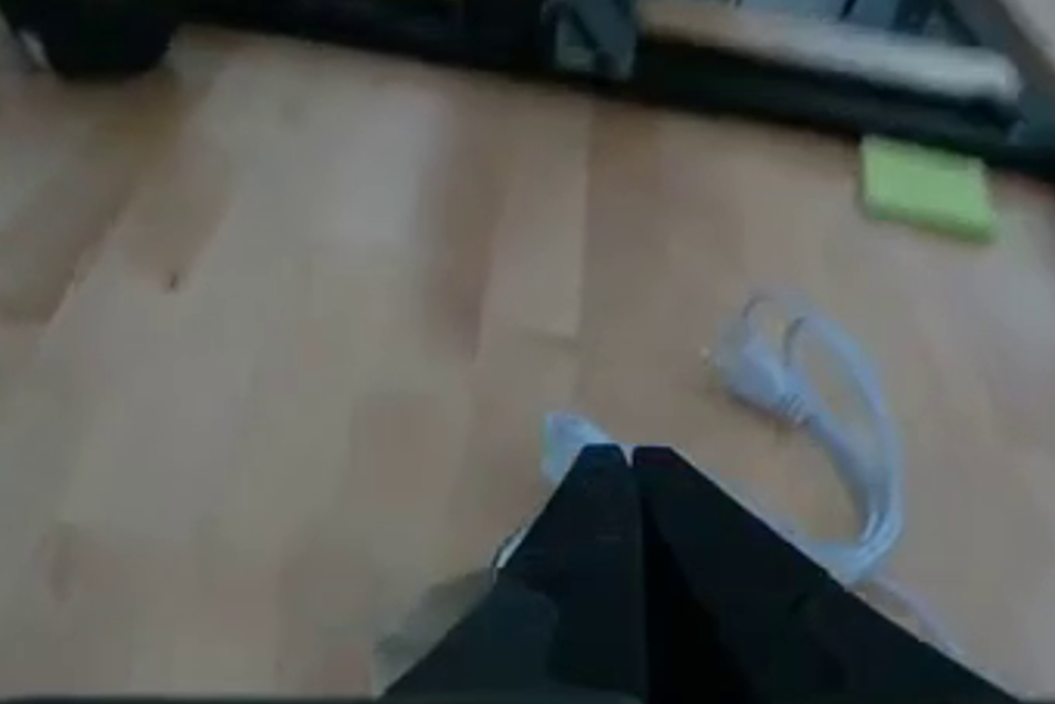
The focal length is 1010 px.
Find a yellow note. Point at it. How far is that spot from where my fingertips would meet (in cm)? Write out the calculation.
Where the fingertips would meet: at (628, 484), depth ≈ 10.9 cm
Yellow note: at (926, 187), depth ≈ 60.4 cm
Ahead = object depth - fingertip depth = 60.4 - 10.9 = 49.5 cm
Right of the fingertips ≈ 22.7 cm
Down from the fingertips ≈ -9.4 cm
Total distance = √(ahead² + right² + down²) = √(49.5² + 22.7² + (-9.4)²) = 55.3 cm
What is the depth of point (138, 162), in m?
0.505
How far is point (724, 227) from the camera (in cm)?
54.7
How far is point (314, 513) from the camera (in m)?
0.362
